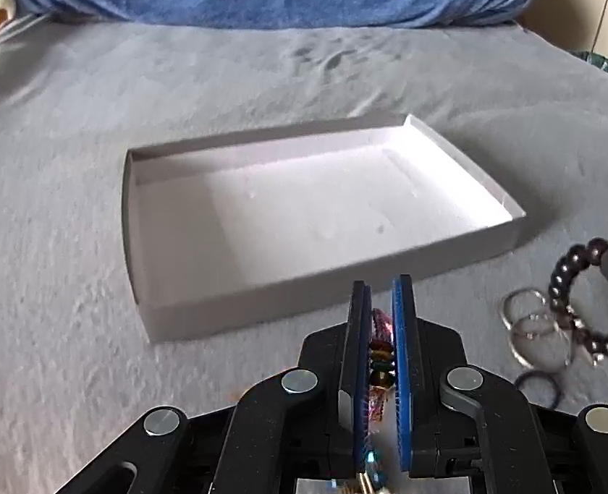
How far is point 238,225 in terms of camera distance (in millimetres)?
356

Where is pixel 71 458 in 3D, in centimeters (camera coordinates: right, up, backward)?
(-13.3, -12.0, -20.4)

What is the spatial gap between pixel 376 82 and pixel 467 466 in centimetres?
61.1

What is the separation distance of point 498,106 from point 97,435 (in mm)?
623

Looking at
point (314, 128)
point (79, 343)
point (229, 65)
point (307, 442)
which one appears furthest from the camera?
point (229, 65)

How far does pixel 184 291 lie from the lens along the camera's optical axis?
29.9 centimetres

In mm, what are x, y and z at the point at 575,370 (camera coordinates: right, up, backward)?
(176, -90, -252)

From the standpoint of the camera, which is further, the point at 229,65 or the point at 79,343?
the point at 229,65

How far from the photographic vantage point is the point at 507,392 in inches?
2.75

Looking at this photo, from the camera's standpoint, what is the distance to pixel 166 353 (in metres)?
0.26

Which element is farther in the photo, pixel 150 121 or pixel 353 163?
pixel 150 121

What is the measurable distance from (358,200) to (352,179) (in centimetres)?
3.3

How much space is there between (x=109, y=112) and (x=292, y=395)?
1.691 feet

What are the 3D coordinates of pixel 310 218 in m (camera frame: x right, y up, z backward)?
(0.006, 0.023, -0.366)

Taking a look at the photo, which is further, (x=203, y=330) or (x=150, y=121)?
(x=150, y=121)

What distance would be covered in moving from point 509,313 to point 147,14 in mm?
884

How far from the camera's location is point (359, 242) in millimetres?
347

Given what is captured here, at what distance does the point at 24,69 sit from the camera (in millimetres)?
566

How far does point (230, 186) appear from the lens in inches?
15.48

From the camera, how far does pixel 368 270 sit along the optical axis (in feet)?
0.93

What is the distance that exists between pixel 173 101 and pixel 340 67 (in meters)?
0.27

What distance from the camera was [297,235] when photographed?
13.78 inches

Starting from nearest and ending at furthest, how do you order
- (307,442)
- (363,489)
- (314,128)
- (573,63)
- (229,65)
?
(307,442) < (363,489) < (314,128) < (229,65) < (573,63)
